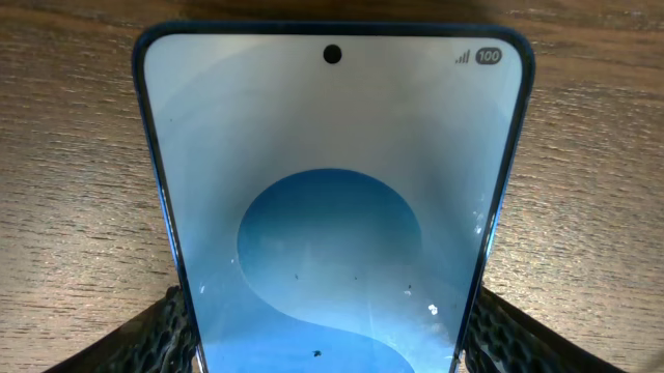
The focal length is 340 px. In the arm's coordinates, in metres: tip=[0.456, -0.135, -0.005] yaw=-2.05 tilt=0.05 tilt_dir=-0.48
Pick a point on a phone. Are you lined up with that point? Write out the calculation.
Phone: at (333, 128)
Where the gripper would land: (329, 306)
Error right in the image ≈ 0.001 m
Error up in the image ≈ 0.053 m
Image right, in the arm's axes = (cos(yaw), sin(yaw)) = (cos(-2.05), sin(-2.05)) = (-0.461, -0.887)
Image up, in the arm's axes = (-sin(yaw), cos(yaw)) = (0.887, -0.461)
Move = error right · image right + error up · image up = 0.001 · (-0.461, -0.887) + 0.053 · (0.887, -0.461) = (0.047, -0.025) m
Target = tip + move = (0.456, -0.135) + (0.047, -0.025) = (0.503, -0.160) m
Distance to move = √(0.047² + (-0.025)²) = 0.053 m
Lined up (within 0.02 m)? 0.053 ≥ 0.02, so no
